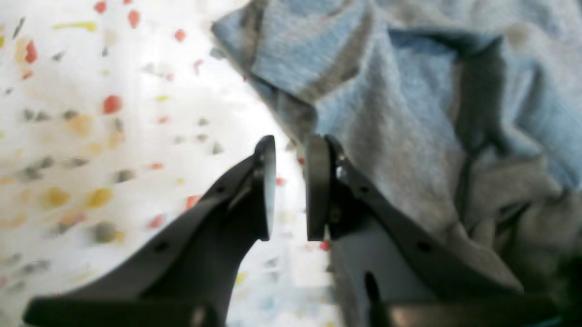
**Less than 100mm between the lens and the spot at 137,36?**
No

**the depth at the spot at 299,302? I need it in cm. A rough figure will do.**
18cm

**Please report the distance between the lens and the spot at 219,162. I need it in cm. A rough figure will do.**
17cm

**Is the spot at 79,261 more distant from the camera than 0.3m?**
No

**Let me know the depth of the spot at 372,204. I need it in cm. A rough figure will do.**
8cm

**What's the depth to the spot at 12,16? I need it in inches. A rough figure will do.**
6in

